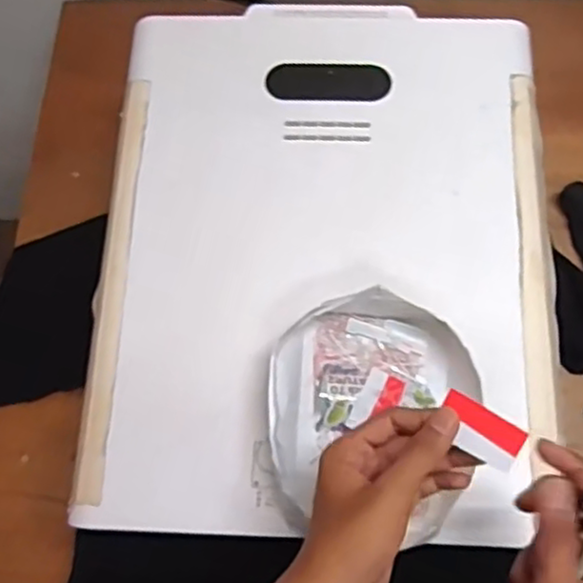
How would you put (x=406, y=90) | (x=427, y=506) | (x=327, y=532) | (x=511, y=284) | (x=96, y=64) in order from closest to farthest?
(x=327, y=532) → (x=427, y=506) → (x=511, y=284) → (x=406, y=90) → (x=96, y=64)

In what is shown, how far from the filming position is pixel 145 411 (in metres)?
0.59

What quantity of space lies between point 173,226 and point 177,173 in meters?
0.05

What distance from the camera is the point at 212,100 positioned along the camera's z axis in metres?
0.69

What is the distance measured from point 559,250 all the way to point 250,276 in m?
0.38

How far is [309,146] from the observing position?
2.188 feet

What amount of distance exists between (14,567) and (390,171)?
547 millimetres

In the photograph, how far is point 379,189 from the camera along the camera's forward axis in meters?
0.65

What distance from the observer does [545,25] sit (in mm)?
944

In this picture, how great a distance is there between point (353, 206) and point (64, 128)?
1.412ft

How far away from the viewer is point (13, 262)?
825 millimetres

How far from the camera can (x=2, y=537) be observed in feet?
2.35

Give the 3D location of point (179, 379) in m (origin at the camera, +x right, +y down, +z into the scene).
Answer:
(-0.097, 0.076, 0.601)

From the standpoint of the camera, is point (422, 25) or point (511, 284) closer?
point (511, 284)

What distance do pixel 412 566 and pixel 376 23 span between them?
55.2 centimetres

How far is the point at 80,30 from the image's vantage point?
3.078 feet

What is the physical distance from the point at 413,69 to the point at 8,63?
4.835ft

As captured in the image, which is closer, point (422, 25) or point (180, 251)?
point (180, 251)

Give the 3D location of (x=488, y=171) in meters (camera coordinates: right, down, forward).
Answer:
(0.182, -0.111, 0.645)

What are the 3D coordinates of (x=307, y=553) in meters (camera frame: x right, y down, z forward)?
(0.009, 0.153, 0.409)

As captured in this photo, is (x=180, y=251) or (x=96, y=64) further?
(x=96, y=64)

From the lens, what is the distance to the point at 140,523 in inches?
22.17

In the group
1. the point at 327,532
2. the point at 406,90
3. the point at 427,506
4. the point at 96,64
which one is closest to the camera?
the point at 327,532
